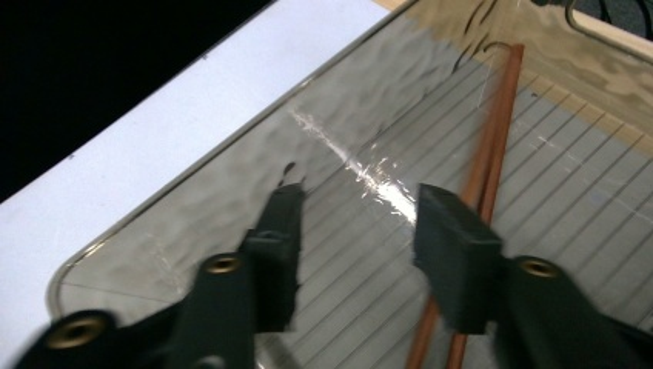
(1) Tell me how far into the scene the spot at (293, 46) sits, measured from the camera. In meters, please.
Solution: 0.25 metres.
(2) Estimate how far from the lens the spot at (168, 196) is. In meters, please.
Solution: 0.13 metres.
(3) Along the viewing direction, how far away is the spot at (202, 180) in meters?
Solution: 0.13 metres.
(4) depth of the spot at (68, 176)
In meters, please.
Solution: 0.24 metres.
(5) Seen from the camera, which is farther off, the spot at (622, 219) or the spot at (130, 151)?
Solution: The spot at (130, 151).
